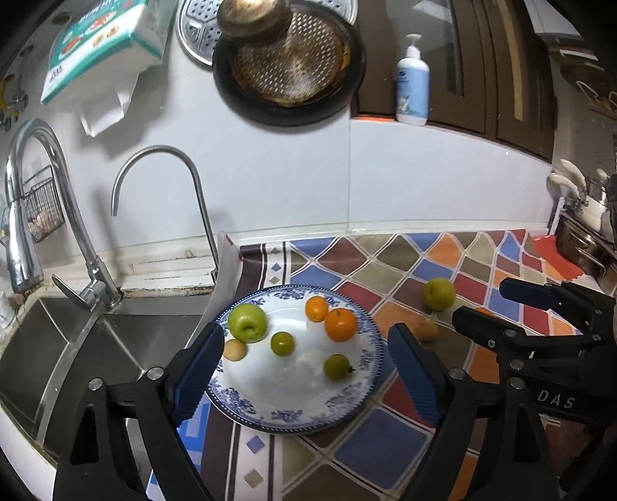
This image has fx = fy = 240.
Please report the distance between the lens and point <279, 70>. 24.3 centimetres
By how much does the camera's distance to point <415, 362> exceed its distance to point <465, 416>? 3.4 centimetres
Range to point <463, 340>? 25.7 centimetres
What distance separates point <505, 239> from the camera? 42.5 centimetres
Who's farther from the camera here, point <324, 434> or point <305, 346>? Point <305, 346>
